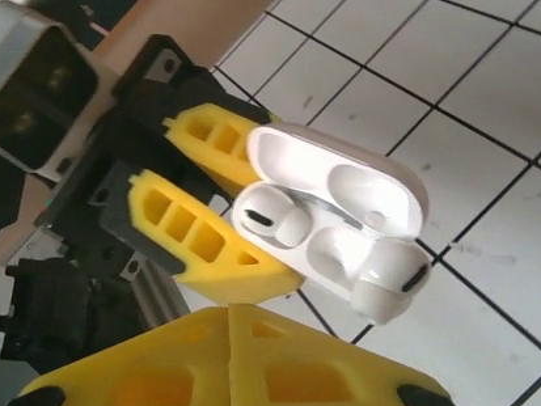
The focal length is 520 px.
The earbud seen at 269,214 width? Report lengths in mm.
15
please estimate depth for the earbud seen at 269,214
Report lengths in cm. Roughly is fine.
16
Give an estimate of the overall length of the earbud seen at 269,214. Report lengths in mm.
22
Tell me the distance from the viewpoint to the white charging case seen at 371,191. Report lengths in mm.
140
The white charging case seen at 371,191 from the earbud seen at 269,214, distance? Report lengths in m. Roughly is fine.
0.03
